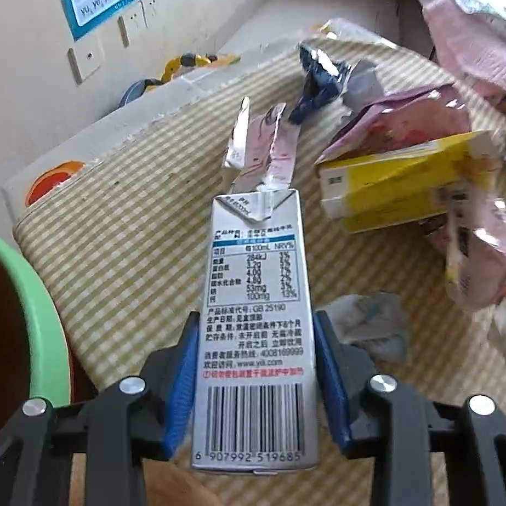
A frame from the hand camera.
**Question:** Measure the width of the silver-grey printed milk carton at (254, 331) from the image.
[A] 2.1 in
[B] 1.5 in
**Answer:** B

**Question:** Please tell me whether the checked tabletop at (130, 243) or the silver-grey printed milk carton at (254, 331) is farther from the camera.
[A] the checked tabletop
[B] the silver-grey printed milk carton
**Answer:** A

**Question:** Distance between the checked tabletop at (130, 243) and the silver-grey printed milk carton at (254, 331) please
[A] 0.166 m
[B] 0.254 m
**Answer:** A

